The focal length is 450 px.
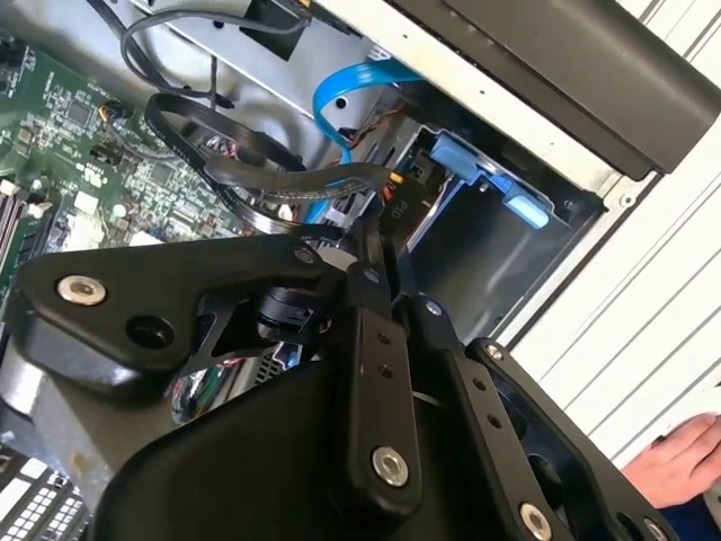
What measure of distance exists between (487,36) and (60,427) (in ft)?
0.448

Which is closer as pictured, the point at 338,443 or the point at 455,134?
the point at 338,443

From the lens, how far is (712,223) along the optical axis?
322mm

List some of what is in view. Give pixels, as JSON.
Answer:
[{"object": "blue ribbon wire", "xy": [325, 94]}]

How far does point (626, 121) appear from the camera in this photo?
5.33 inches

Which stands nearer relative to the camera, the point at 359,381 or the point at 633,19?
the point at 359,381

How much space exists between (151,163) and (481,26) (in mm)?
237

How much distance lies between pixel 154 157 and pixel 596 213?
259 mm

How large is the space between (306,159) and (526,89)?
7.38 inches

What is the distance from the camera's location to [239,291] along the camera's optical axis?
3.75 inches

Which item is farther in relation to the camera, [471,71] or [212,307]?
[471,71]

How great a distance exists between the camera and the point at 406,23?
0.127 metres

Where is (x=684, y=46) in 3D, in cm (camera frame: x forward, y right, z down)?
(27.8, 20.5, -13.9)

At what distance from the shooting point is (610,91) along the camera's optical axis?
0.435 ft

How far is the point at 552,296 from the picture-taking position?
0.164 m

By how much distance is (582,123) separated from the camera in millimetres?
136

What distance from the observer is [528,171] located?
156 mm

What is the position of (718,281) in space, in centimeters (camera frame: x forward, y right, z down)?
(33.9, 27.6, 1.0)
